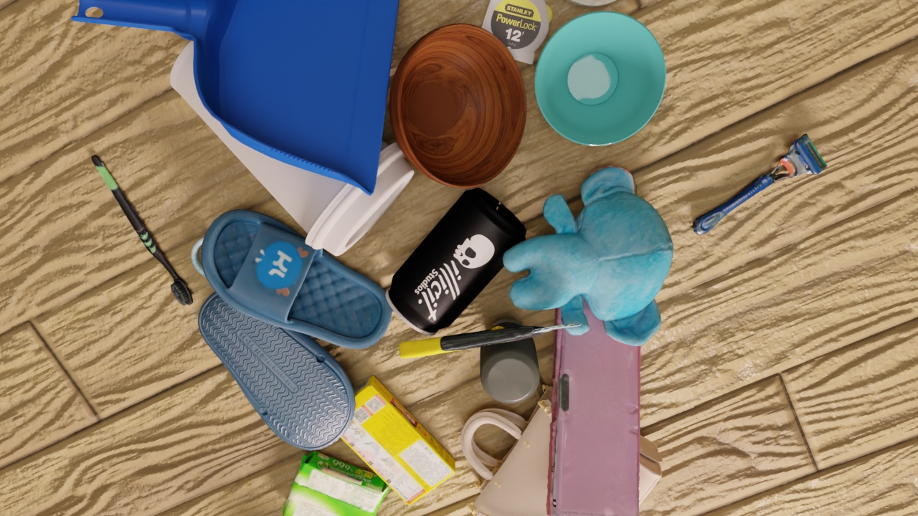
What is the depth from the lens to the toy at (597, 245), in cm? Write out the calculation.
Opposite edges: (618, 166), (618, 341)
Physical span across the view ≈ 17.6 cm
Span in the image = 341 - 166 = 175 px
Focal length ≈ 660 px
Depth = focal length · physical span / span in the image = 660 · 17.6 / 175 = 66.4 cm
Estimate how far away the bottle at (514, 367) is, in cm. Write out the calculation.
Opposite edges: (510, 320), (510, 404)
Physical span across the view ≈ 8.9 cm
Span in the image = 404 - 320 = 84 px
Depth = focal length · physical span / span in the image = 660 · 8.9 / 84 = 69.9 cm
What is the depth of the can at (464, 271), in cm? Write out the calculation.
Opposite edges: (504, 206), (405, 322)
Physical span across the view ≈ 15.8 cm
Span in the image = √((504 - 405)² + (322 - 206)²) = 153 px
Depth = focal length · physical span / span in the image = 660 · 15.8 / 153 = 68.2 cm
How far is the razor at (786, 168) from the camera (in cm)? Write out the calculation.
Opposite edges: (697, 234), (813, 142)
Physical span across the view ≈ 15.2 cm
Span in the image = √((813 - 697)² + (234 - 142)²) = 148 px
Depth = focal length · physical span / span in the image = 660 · 15.2 / 148 = 67.8 cm
